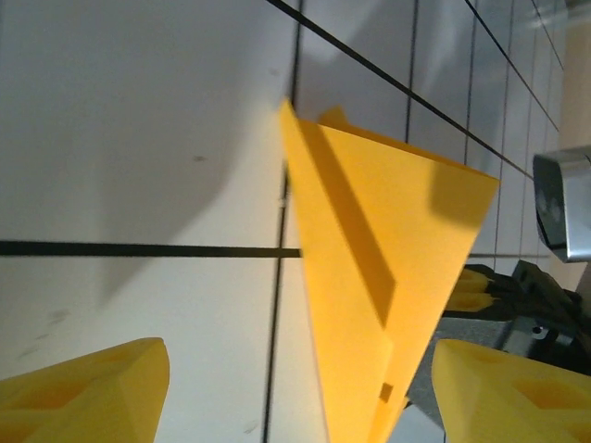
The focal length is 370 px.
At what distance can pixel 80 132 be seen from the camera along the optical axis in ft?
0.321

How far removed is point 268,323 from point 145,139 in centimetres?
8.5

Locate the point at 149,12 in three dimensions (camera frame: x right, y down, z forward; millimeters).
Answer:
(-44, -63, 110)

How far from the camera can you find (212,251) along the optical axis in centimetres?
13.0

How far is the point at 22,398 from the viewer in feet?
0.212

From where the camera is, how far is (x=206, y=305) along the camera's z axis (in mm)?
129

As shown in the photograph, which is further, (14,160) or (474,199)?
(474,199)

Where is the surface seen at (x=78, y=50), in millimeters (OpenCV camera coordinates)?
(-58, -46, 97)

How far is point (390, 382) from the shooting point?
14.5cm

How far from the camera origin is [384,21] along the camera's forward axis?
203 mm

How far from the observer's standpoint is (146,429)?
0.082m

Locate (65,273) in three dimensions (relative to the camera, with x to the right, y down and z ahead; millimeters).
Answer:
(-62, 14, 97)

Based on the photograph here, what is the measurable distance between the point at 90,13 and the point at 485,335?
16.9 centimetres

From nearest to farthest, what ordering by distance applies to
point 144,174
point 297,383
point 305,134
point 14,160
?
point 14,160 < point 144,174 < point 305,134 < point 297,383

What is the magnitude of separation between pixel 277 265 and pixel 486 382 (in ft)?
0.310

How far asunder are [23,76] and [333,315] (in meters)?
0.127

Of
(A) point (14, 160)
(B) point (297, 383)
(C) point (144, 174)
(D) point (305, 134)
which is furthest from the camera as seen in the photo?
(B) point (297, 383)

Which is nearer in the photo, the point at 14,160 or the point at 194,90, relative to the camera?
the point at 14,160

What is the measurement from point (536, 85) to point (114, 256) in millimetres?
538

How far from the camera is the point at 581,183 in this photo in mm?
133

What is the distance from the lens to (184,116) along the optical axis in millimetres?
120

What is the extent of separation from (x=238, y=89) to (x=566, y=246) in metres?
0.139

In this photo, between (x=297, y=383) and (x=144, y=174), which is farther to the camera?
(x=297, y=383)
